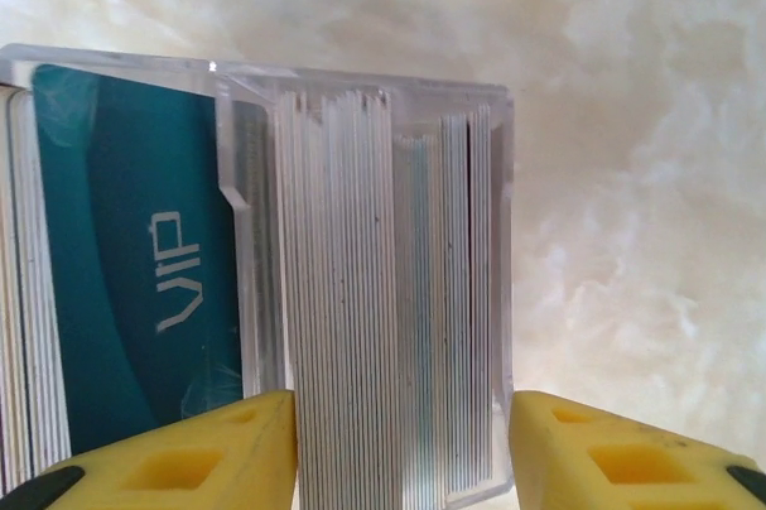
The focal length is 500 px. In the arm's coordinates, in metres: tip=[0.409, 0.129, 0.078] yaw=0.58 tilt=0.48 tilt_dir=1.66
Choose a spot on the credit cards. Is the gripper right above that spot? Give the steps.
Credit cards: pixel (353, 298)
Spot straight below the gripper: (400, 404)
Error right in the picture ~ -0.009 m
Error up in the picture ~ 0.021 m
Picture right, in the arm's axes = (cos(yaw), sin(yaw)) = (cos(0.58), sin(0.58)) = (0.836, 0.548)
Picture up, in the arm's axes = (-sin(yaw), cos(yaw)) = (-0.548, 0.836)
Move = error right * picture right + error up * picture up = -0.009 * (0.836, 0.548) + 0.021 * (-0.548, 0.836) = (-0.019, 0.013) m
Goal = tip + move = (0.409, 0.129) + (-0.019, 0.013) = (0.390, 0.142) m
Length of the move = sqrt((-0.019)**2 + 0.013**2) = 0.023 m
Lined up (within 0.02 m)? 0.023 >= 0.02, so no
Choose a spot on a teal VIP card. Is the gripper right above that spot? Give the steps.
Teal VIP card: pixel (126, 273)
Spot straight below the gripper: (400, 404)
Error right in the picture ~ -0.048 m
Error up in the picture ~ 0.028 m
Picture right, in the arm's axes = (cos(yaw), sin(yaw)) = (cos(0.58), sin(0.58)) = (0.836, 0.548)
Picture up, in the arm's axes = (-sin(yaw), cos(yaw)) = (-0.548, 0.836)
Move = error right * picture right + error up * picture up = -0.048 * (0.836, 0.548) + 0.028 * (-0.548, 0.836) = (-0.055, -0.003) m
Goal = tip + move = (0.409, 0.129) + (-0.055, -0.003) = (0.354, 0.126) m
Length of the move = sqrt((-0.055)**2 + (-0.003)**2) = 0.055 m
Lined up (within 0.02 m)? 0.055 >= 0.02, so no
